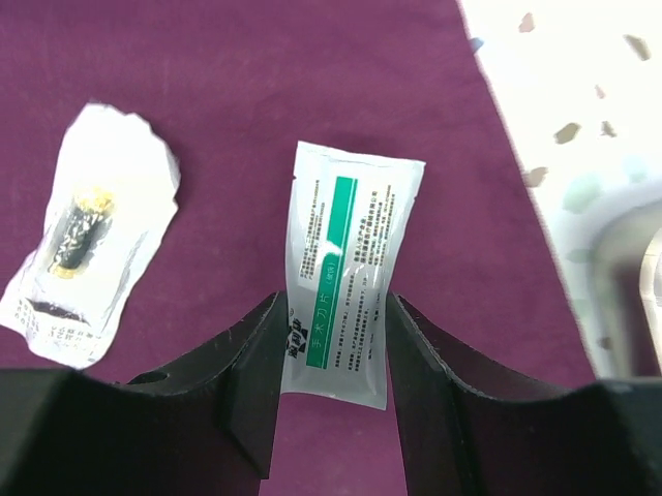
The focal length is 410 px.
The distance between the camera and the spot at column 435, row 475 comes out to 7 centimeters.
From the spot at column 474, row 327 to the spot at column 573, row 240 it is 6 centimeters.
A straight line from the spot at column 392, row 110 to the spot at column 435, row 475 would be 14 centimeters long.
